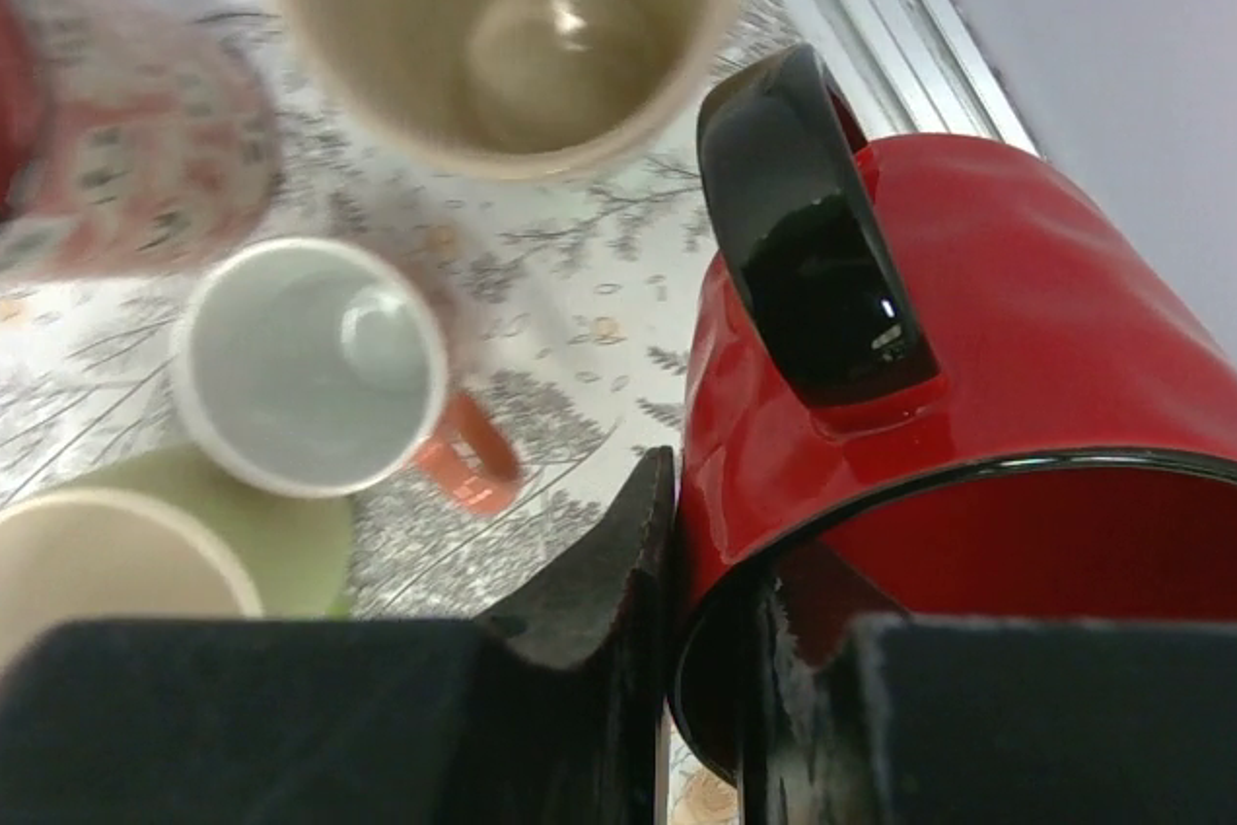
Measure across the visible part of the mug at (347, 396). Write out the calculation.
Actual span ≈ 6.5 cm
Edge pixels: (339, 494), (360, 248)
Span in pixels = √((360 - 339)² + (494 - 248)²) = 247 px
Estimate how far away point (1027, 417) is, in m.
0.090
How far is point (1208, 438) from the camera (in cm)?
8.9
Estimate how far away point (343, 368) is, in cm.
27.8
